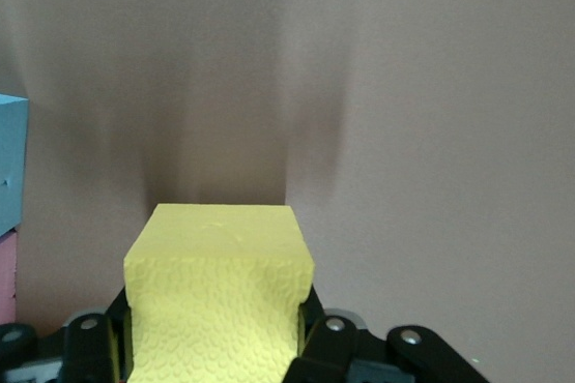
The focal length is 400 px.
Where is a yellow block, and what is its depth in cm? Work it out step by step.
Location: (219, 274)
Endpoints: (127, 299), (305, 299)
Size in the image = 305 − 127 = 178 px
Physical size ≈ 5.7 cm
Depth = focal length × physical size ÷ size in the image = 400 × 5.7 ÷ 178 = 12.8 cm
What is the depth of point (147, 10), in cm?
17.5
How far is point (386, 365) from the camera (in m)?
0.104
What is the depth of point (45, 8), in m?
0.174
